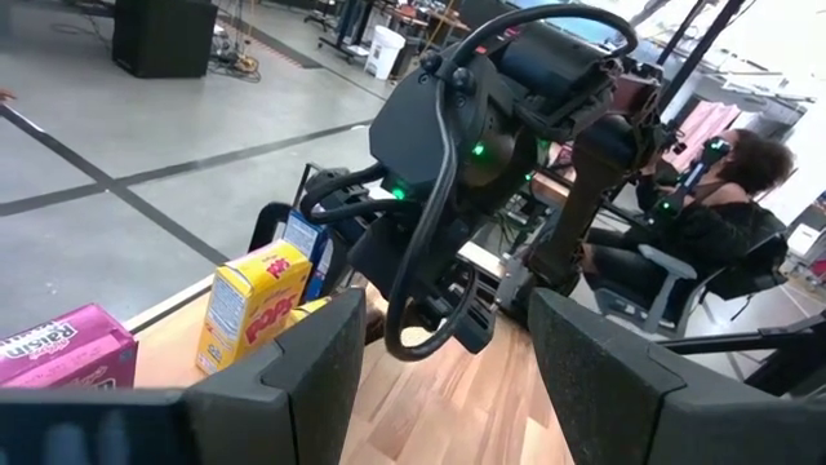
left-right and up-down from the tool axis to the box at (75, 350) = left 8 inches, then down 3 inches
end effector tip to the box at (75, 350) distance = 9 inches
